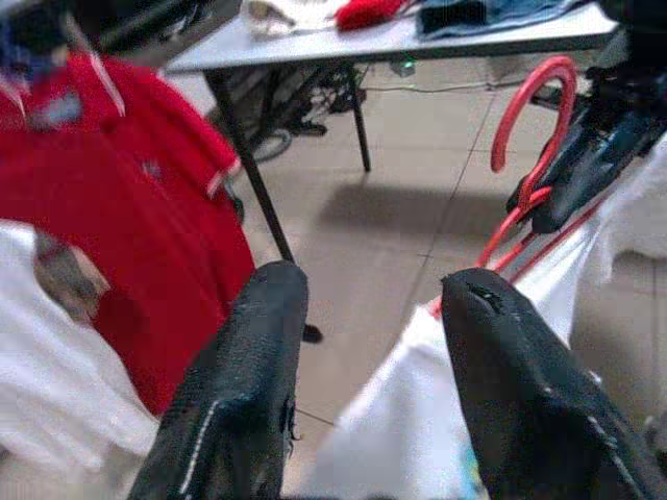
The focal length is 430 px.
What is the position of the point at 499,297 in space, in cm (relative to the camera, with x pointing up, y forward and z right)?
(-0.8, 7.8, 3.0)

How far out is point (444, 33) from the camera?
587 millimetres

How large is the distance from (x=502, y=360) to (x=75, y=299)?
66.7 centimetres

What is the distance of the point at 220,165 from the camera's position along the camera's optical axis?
29.12 inches

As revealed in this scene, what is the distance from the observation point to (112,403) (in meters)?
0.729

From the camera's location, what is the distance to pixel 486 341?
2.88 inches

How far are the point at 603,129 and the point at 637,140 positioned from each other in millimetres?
15

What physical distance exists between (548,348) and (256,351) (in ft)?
0.147

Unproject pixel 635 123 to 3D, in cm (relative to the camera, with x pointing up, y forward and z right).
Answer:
(6.0, 19.3, 13.7)

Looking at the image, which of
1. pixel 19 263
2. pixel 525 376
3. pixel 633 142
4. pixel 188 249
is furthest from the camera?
pixel 188 249

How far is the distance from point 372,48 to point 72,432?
2.667 feet

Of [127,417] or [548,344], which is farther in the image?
[127,417]

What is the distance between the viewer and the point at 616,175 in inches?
7.95

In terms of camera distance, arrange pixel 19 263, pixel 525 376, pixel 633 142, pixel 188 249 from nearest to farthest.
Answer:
1. pixel 525 376
2. pixel 633 142
3. pixel 19 263
4. pixel 188 249

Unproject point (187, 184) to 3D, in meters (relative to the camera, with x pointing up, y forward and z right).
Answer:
(0.126, 0.769, -0.275)

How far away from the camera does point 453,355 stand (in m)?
0.089

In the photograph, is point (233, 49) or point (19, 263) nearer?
point (19, 263)

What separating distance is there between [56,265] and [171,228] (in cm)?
17.8

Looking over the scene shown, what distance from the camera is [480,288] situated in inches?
3.24

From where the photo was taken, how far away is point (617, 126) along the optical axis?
196 mm

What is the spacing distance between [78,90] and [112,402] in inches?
20.19

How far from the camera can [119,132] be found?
0.670m

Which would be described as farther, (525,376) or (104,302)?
(104,302)
